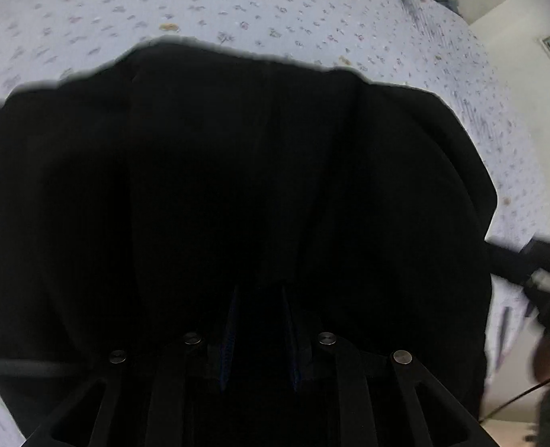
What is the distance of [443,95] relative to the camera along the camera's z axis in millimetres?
389

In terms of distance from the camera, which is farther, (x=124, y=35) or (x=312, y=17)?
(x=312, y=17)

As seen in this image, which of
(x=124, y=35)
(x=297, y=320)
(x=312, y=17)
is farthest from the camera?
(x=312, y=17)

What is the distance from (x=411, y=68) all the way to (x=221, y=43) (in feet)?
1.21

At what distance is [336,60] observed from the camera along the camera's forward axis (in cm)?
25.4

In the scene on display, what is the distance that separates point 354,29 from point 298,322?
433mm

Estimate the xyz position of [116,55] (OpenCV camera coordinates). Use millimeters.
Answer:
(-132, -144, 141)

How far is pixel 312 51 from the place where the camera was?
0.24 meters

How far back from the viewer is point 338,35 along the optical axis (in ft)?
0.90

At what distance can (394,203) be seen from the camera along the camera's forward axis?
120mm

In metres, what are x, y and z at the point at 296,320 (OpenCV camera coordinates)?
(0.008, 0.037, 0.090)

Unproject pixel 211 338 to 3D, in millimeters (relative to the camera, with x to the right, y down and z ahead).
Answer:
(-21, 39, 77)

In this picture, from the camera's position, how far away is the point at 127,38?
14.7cm

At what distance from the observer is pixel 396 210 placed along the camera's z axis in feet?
0.39

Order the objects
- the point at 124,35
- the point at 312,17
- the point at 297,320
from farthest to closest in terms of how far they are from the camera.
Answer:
the point at 312,17 → the point at 124,35 → the point at 297,320

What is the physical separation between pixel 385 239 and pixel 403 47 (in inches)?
19.64

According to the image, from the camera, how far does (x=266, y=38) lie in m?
0.21

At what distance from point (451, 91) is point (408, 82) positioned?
243 mm

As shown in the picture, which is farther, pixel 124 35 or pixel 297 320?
pixel 124 35

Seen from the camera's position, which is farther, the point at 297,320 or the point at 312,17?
the point at 312,17

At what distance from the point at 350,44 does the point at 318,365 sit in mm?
385

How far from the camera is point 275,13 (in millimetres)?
229

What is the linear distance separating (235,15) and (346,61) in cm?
15.1
